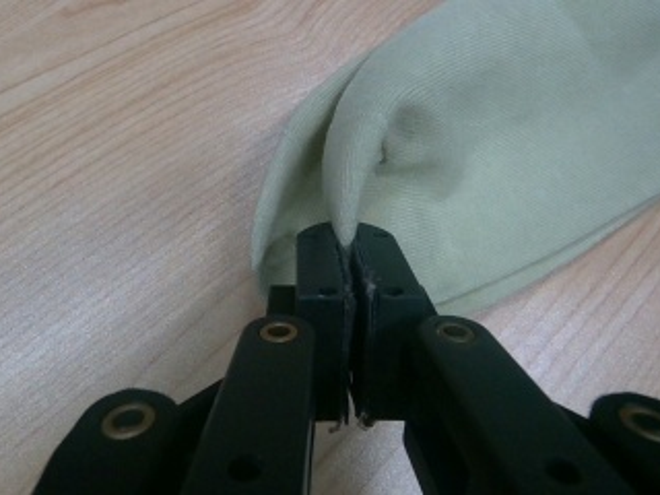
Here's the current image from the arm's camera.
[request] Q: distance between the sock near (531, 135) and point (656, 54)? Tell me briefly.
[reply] The real-world distance between the sock near (531, 135) and point (656, 54) is approximately 66 mm.
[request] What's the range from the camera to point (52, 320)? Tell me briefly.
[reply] The distance between the lens and point (52, 320) is 104 mm.
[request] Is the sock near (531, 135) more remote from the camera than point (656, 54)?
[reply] Nope
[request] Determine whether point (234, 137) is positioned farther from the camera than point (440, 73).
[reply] Yep
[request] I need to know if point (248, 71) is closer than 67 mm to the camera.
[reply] Nope
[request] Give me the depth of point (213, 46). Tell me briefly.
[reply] From the viewpoint of this photo, point (213, 46) is 133 mm away.
